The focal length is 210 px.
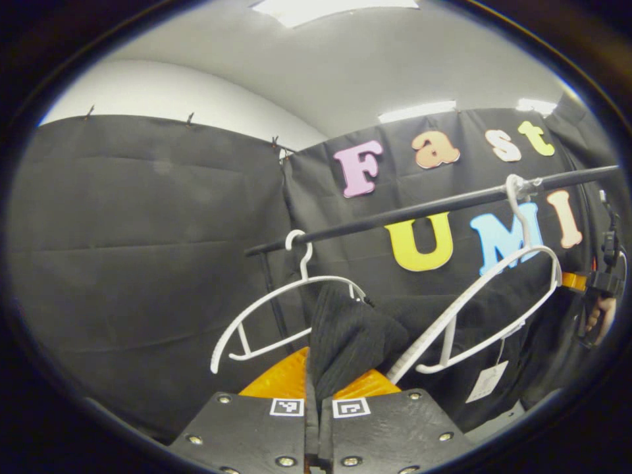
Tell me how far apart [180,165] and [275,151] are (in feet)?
2.371

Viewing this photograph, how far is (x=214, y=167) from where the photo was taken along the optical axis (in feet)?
3.022

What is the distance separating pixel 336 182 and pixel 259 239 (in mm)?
561

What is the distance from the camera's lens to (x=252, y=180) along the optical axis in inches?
42.71

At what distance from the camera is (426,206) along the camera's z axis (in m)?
0.234

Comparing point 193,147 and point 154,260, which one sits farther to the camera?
point 193,147

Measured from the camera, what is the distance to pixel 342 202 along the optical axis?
1126 millimetres

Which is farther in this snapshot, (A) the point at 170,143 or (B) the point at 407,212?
(A) the point at 170,143

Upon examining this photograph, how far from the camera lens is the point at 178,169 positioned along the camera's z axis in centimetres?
75.7

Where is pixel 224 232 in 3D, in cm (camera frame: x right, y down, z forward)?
(-39.8, -2.2, 85.0)

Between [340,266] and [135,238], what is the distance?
36.40 inches

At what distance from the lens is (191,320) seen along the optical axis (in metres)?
0.603

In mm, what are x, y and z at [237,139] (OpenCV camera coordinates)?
(-482, -678, 1101)

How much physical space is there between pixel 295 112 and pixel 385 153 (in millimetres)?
2067

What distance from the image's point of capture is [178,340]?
53.5 centimetres

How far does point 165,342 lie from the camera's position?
0.495 metres
